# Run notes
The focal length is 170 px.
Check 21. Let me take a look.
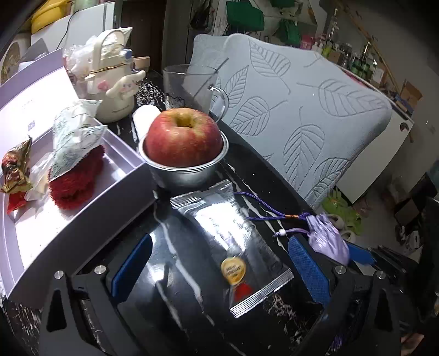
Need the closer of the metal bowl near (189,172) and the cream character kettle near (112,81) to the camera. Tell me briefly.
The metal bowl, I think.
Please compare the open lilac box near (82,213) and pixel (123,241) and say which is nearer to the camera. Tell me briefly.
Closer: the open lilac box near (82,213)
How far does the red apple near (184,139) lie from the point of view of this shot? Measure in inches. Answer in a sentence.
I'd say 5.5 inches.
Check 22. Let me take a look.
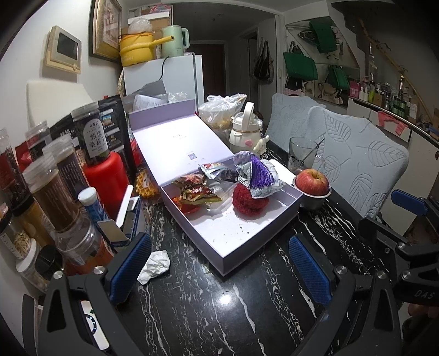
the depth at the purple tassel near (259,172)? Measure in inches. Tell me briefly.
13.2 inches, roughly.
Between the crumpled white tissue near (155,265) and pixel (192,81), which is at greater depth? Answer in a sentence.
Pixel (192,81) is the farther one.
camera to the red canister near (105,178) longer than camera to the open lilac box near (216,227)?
No.
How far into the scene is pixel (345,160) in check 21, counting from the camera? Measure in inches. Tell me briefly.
Around 9.9 inches.
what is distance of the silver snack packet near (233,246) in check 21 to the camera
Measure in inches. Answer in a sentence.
I'd say 5.1 inches.
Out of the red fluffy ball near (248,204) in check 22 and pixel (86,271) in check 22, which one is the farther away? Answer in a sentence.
It would be the red fluffy ball near (248,204) in check 22.
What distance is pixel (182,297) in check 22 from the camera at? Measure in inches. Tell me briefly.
Maybe 8.5 inches.
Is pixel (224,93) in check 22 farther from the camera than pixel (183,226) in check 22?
Yes.
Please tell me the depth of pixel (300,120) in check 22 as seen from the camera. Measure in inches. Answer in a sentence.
I'd estimate 31.8 inches.
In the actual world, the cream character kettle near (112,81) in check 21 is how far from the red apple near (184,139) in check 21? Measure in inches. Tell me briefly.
8.8 inches
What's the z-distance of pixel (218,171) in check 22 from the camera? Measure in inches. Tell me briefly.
Somewhere near 15.5 inches.
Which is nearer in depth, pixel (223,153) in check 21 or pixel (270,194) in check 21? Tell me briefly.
Closer: pixel (223,153) in check 21
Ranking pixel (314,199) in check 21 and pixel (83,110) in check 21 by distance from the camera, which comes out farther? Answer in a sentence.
My answer is pixel (314,199) in check 21.
